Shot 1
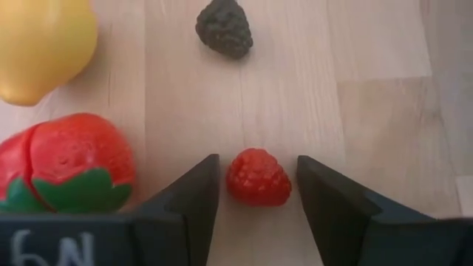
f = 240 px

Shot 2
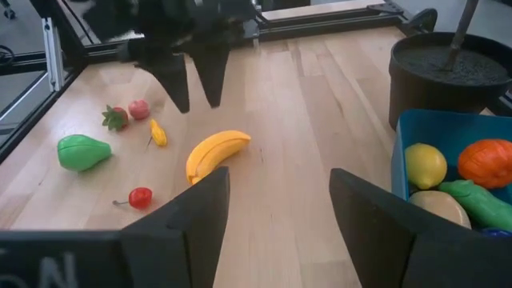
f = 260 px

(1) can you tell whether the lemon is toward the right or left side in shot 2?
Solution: Right.
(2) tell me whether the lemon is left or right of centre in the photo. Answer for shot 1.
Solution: Left.
